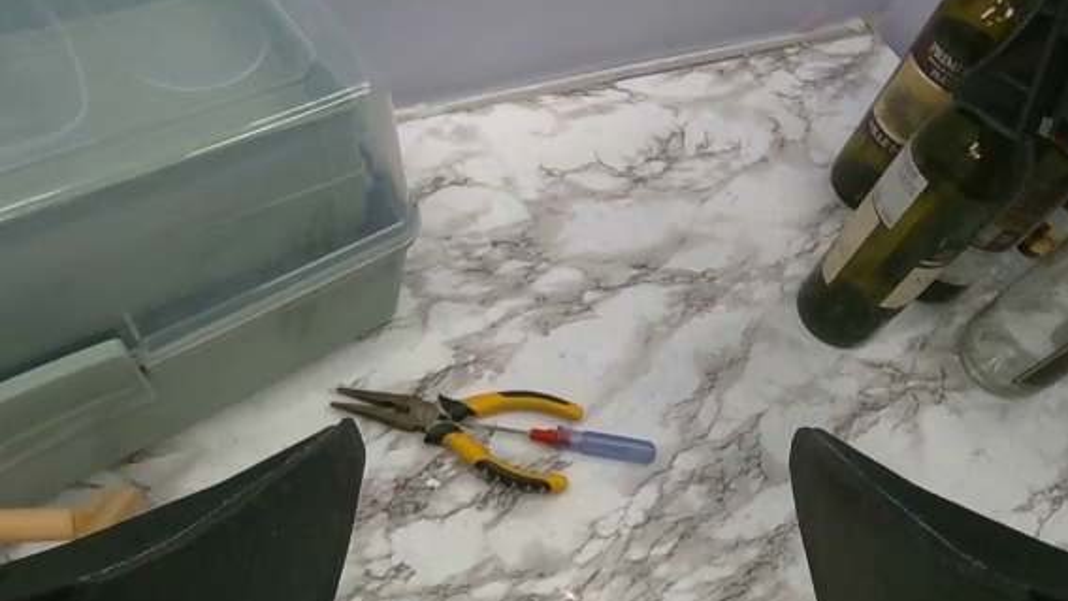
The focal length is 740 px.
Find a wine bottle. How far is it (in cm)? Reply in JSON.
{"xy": [955, 172], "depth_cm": 44.5}
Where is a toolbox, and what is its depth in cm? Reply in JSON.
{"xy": [211, 219], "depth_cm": 34.7}
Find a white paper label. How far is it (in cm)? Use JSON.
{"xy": [901, 183], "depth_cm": 47.5}
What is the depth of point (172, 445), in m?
0.450
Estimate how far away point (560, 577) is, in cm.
46.2
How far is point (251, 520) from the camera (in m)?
0.103
